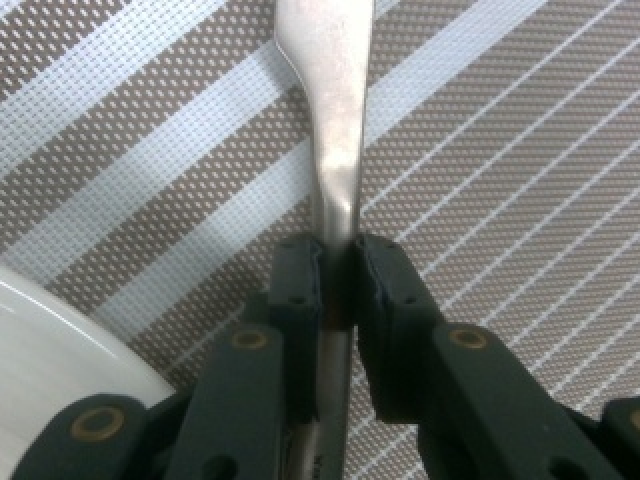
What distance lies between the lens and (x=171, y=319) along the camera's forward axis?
106 millimetres

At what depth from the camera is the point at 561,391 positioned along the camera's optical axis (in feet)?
0.48

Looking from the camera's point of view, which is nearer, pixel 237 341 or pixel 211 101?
pixel 237 341

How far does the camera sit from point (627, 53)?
12.7cm

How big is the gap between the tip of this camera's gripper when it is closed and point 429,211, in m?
0.03

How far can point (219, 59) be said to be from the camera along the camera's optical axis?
0.319ft

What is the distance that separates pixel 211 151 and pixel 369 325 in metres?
0.05

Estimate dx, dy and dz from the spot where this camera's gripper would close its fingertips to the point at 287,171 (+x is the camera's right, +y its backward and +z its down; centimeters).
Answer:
(-1.0, 0.6, -2.3)

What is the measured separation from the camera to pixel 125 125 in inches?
3.73

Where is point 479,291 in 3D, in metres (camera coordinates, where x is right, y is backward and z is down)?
(0.046, -0.130, 0.015)

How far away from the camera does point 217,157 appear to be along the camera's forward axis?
0.10 meters

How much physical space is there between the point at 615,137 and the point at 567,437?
0.11 metres

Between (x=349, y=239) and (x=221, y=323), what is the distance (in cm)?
4.2

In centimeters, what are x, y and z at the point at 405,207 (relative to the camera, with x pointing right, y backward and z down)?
(2.2, -11.8, -0.9)

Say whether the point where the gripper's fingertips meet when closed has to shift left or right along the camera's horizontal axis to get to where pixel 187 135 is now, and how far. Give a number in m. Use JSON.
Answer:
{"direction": "left", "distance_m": 0.033}

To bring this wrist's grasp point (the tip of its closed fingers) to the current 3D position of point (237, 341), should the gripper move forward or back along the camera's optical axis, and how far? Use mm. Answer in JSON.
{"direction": "back", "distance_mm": 46}

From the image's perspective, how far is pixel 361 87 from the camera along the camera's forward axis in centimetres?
8.4

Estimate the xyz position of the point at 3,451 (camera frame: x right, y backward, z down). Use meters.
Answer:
(-0.067, -0.088, 0.045)

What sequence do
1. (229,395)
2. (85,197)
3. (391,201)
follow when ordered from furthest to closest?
1. (391,201)
2. (85,197)
3. (229,395)

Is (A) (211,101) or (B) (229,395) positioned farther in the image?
(A) (211,101)

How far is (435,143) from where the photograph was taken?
0.12 m

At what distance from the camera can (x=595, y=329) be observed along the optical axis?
0.15m

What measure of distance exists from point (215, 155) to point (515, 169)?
0.08 metres

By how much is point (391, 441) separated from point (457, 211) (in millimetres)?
71

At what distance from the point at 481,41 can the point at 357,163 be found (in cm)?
5.6

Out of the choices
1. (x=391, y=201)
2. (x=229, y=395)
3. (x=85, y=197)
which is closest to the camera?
(x=229, y=395)

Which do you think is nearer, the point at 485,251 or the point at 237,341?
the point at 237,341
